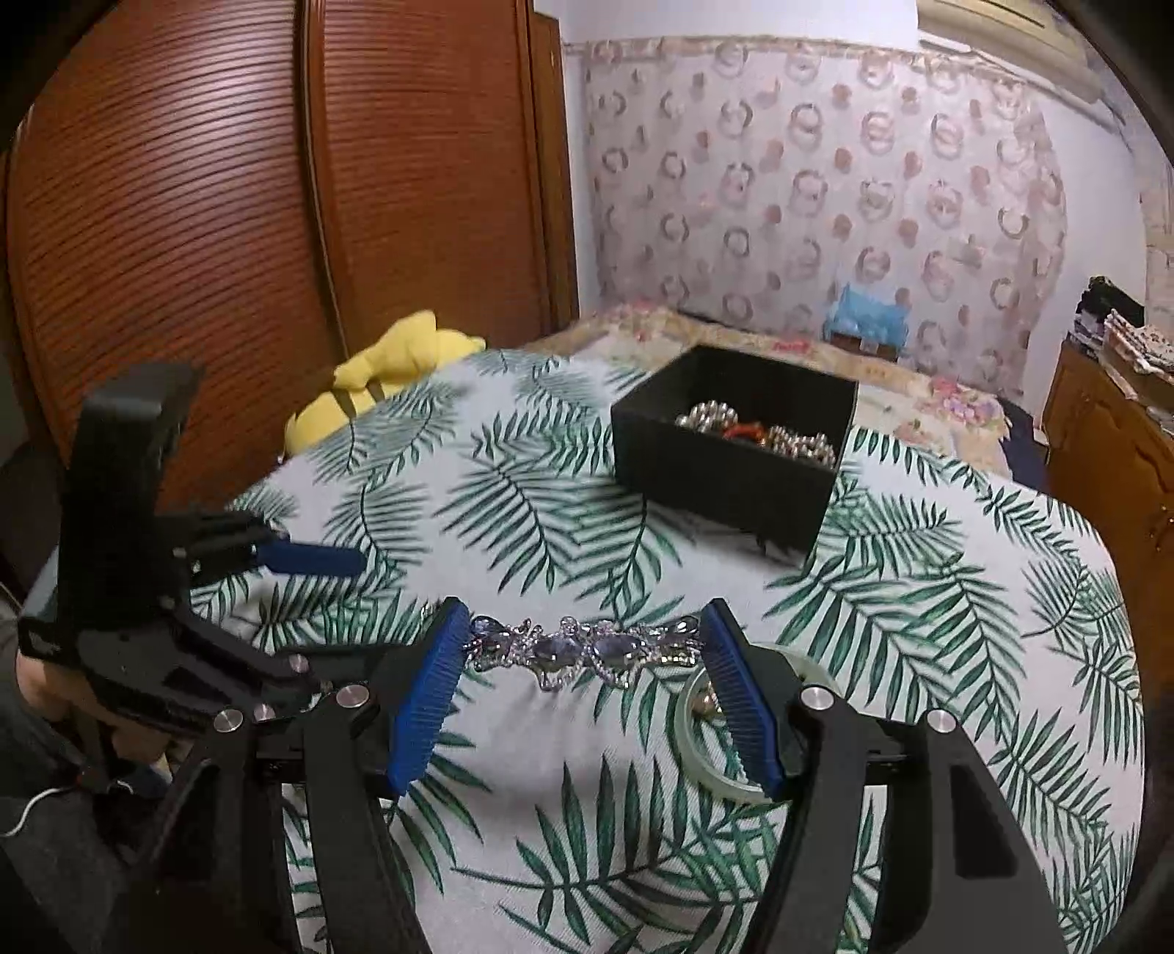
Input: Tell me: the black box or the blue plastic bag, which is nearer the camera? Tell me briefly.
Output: The black box, by the look of it.
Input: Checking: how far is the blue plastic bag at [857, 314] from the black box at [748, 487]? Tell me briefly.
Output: ~191.5 centimeters
